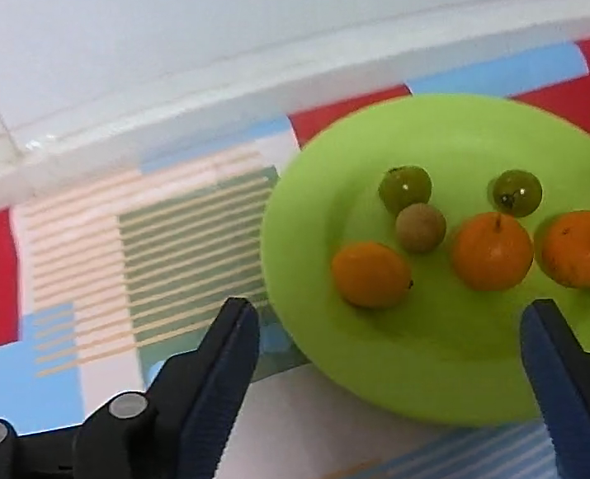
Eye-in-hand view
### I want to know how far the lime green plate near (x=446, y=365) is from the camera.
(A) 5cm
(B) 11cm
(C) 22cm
C

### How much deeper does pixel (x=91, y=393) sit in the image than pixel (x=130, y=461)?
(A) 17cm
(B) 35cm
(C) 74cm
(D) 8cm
A

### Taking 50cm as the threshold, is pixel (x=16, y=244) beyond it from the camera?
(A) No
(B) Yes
A

